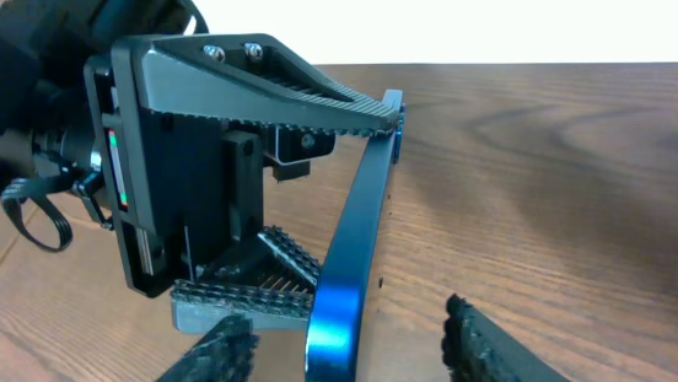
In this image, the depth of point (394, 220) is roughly 45.6cm.
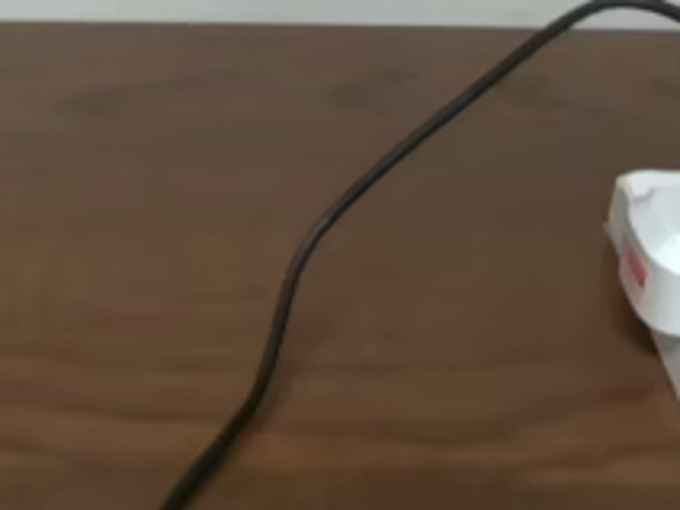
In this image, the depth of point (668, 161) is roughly 48.7cm.
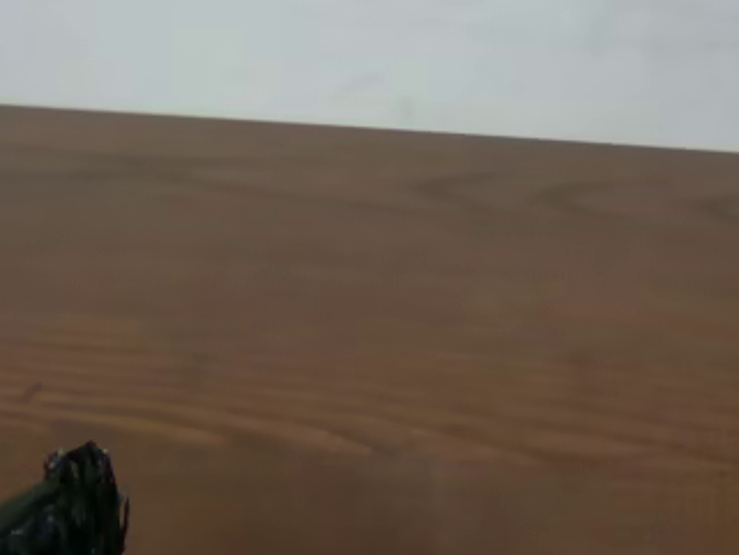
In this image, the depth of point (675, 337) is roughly 38.3cm.
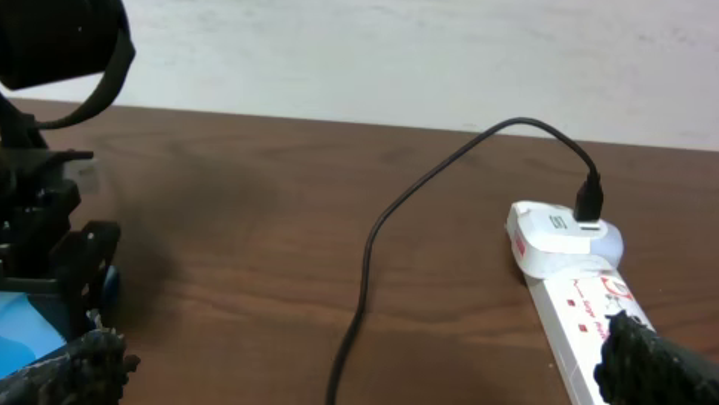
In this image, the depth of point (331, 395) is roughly 28.0cm.
